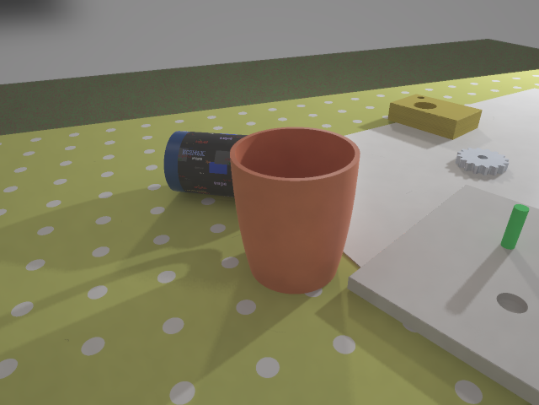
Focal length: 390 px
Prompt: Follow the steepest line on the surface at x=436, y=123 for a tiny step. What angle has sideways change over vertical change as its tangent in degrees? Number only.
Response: 0

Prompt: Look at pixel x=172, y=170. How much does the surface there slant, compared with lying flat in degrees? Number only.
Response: 81

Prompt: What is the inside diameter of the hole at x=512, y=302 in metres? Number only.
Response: 0.019

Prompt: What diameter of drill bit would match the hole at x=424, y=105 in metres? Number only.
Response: 0.033

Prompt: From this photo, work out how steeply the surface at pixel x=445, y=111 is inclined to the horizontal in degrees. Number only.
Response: 0

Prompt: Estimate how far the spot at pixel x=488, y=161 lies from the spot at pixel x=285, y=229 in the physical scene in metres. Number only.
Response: 0.323

